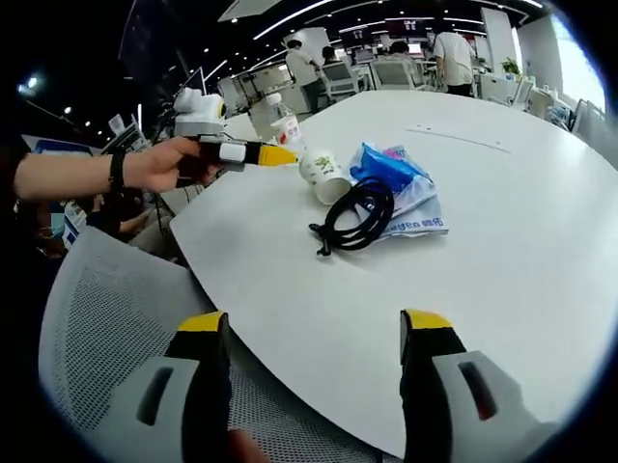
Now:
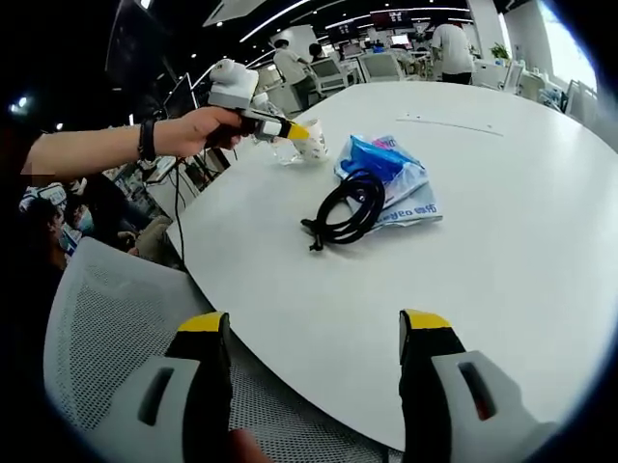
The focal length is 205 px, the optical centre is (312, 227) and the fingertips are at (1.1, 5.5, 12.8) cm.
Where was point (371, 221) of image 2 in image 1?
[379, 229]
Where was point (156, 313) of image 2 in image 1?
[156, 307]
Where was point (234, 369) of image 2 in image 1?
[232, 369]
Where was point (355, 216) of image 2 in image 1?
[364, 224]
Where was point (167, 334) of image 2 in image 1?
[167, 329]
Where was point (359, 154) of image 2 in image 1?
[370, 162]
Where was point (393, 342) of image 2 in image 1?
[393, 347]
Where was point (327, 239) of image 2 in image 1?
[335, 245]
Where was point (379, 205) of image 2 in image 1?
[388, 214]
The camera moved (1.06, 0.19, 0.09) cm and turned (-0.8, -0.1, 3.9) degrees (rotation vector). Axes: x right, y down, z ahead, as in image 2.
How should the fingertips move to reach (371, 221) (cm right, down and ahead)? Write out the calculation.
Same point in image 1: (379, 229)
Lens distortion: small
Without the rotation = (379, 229) rotated by (0.8, 0.1, -3.9) degrees = (379, 222)
Parallax in x = 379 - 371 = 8 px, too small to triangulate
Depth by eye ≈ 21.9 cm
Right of the camera ≈ 6.5 cm
Down from the camera ≈ -0.7 cm
From the fingertips = (right, down, depth) - fingertips = (6.5, -0.7, 21.9) - (1.1, 5.5, 12.8) = (5.4, -6.2, 9.1) cm
Between the fingers? no
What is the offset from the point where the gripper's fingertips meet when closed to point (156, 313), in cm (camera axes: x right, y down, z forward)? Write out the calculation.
Same point in image 1: (156, 307)
Lens distortion: too large to triangulate
Depth by eye ≈ 18.2 cm
Right of the camera ≈ -19.3 cm
Down from the camera ≈ 10.6 cm
From the fingertips = (right, down, depth) - fingertips = (-19.3, 10.6, 18.2) - (1.1, 5.5, 12.8) = (-20.4, 5.1, 5.4) cm
Between the fingers? no
